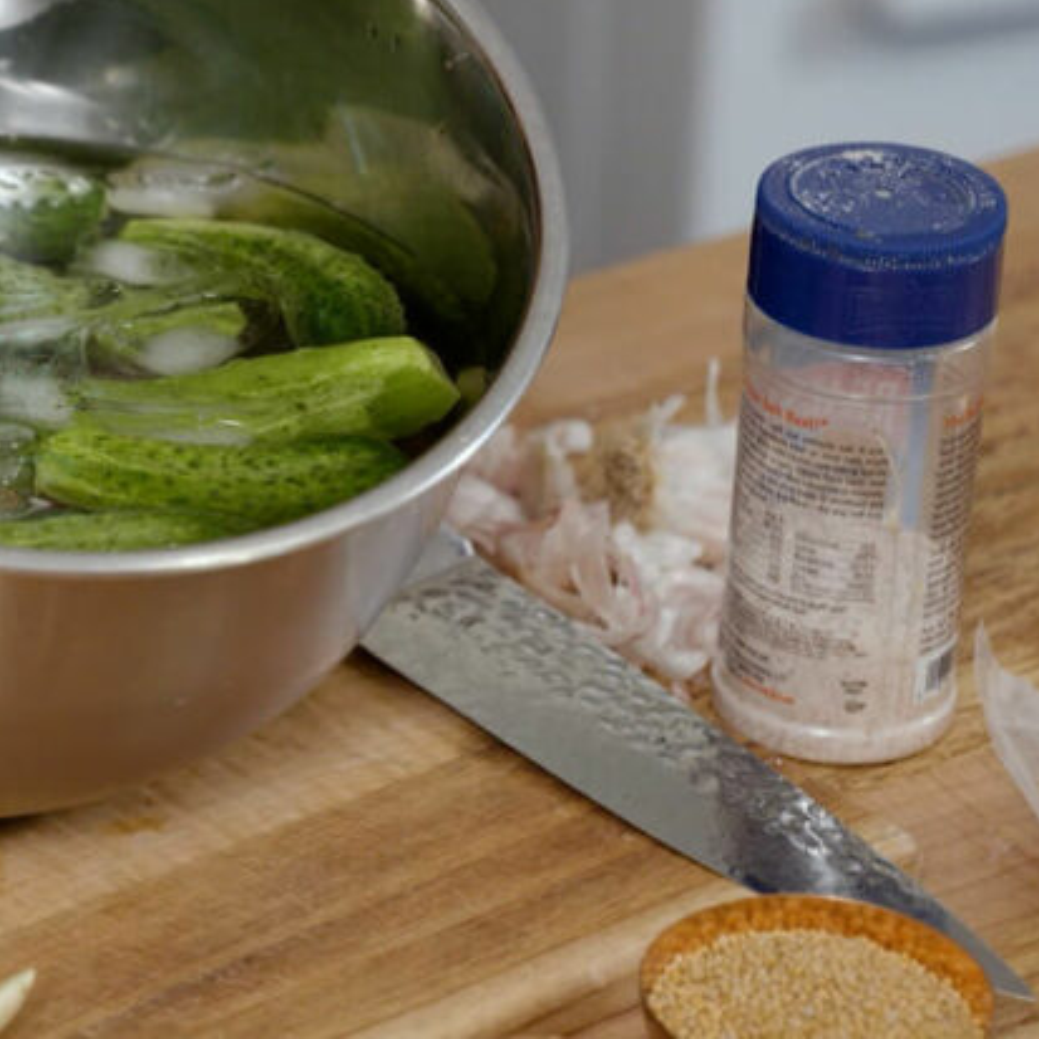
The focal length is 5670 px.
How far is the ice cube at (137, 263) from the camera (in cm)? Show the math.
Edge pixels: (82, 252), (186, 279)
True size ~ 2.8 cm
Apparent size = sqrt((186 - 82)**2 + (279 - 252)**2) = 107 px
Distance = focal length * true size / apparent size = 5670 * 2.8 / 107 = 148.4 cm
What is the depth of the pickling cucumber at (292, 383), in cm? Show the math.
Edge pixels: (74, 392), (459, 388)
True size ~ 9.5 cm
Apparent size = sqrt((459 - 74)**2 + (392 - 388)**2) = 385 px
Distance = focal length * true size / apparent size = 5670 * 9.5 / 385 = 139.9 cm
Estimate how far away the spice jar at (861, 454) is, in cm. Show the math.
Edge pixels: (888, 142), (818, 765)
True size ~ 15.3 cm
Apparent size = sqrt((888 - 818)**2 + (765 - 142)**2) = 627 px
Distance = focal length * true size / apparent size = 5670 * 15.3 / 627 = 138.4 cm
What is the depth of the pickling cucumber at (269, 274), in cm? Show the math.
Edge pixels: (161, 219), (397, 336)
True size ~ 6.8 cm
Apparent size = sqrt((397 - 161)**2 + (336 - 219)**2) = 263 px
Distance = focal length * true size / apparent size = 5670 * 6.8 / 263 = 146.6 cm
